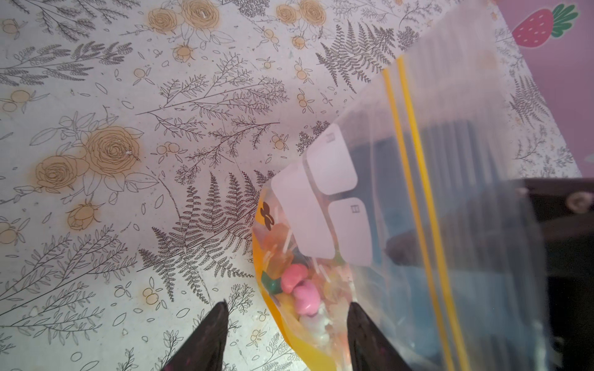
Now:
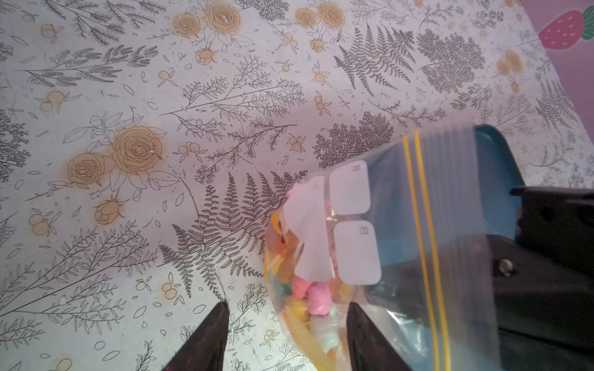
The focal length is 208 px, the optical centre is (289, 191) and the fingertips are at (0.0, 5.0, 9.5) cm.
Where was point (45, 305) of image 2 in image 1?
[15, 318]
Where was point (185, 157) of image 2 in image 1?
[164, 158]
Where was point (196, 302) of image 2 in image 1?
[179, 306]
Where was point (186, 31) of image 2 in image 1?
[162, 27]
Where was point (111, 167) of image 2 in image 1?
[84, 169]
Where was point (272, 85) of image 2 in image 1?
[253, 83]
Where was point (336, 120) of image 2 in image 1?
[319, 117]
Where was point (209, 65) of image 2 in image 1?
[187, 62]
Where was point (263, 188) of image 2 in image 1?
[247, 187]
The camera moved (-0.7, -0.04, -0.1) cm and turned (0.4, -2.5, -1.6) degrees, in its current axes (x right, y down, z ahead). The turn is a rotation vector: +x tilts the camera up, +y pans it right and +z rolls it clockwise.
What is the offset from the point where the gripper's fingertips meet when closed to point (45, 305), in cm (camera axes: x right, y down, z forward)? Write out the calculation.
Same point in image 1: (15, 318)
Lens distortion: small
With the camera's turn undone = (15, 318) rotated by (-0.4, 2.5, 1.6) degrees = (34, 306)
Shift in x = 34 - 45 = -11 px
Pixels from centre = 34 - 289 = -255 px
Depth = (focal length * move right - pixels from centre * move ahead) / shift = (208 * (-0.7) - (-255) * (-0.1)) / (-11) = (-145.6 - 25.5) / (-11) = -171.1 / (-11) = 15.6 cm
Right of the camera: about -18.5 cm
Down from the camera: about 8.1 cm
Offset = (right, down, depth) - fingertips = (-18.5, 8.1, 15.6) - (0.0, 5.0, 9.5) = (-18.5, 3.1, 6.1) cm
Between the fingers? no
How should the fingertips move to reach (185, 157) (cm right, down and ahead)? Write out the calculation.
Same point in image 1: (164, 158)
Lens distortion: small
With the camera's turn undone = (164, 158) rotated by (-0.4, 2.5, 1.6) degrees = (177, 157)
Shift in x = 177 - 185 = -8 px, too small to triangulate
Depth: about 19.7 cm
Right of the camera: about -9.9 cm
Down from the camera: about -3.0 cm
Offset = (right, down, depth) - fingertips = (-9.9, -3.0, 19.7) - (0.0, 5.0, 9.5) = (-9.9, -8.0, 10.2) cm
Between the fingers? no
